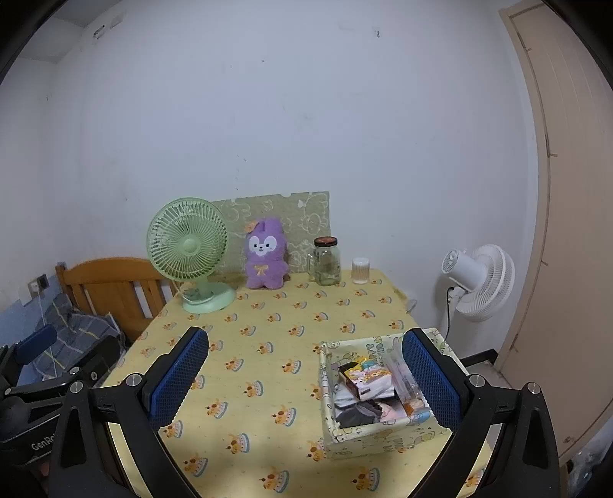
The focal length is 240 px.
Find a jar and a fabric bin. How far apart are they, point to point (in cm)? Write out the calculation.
Jar: at (324, 261), depth ~ 71.8 cm
Fabric bin: at (418, 428), depth ~ 20.5 cm
Gap across the image ~ 21.2 cm
Depth gap = 71.8 - 20.5 = 51.3 cm
Total distance = sqrt(gap across the image**2 + depth gap**2) = sqrt(21.2**2 + 51.3**2) = 55.5 cm
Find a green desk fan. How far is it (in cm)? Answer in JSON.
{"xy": [188, 232], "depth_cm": 51.4}
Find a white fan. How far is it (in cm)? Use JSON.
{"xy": [484, 275], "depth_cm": 64.0}
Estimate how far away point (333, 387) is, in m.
0.35
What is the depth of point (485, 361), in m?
1.09
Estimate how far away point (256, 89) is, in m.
0.62
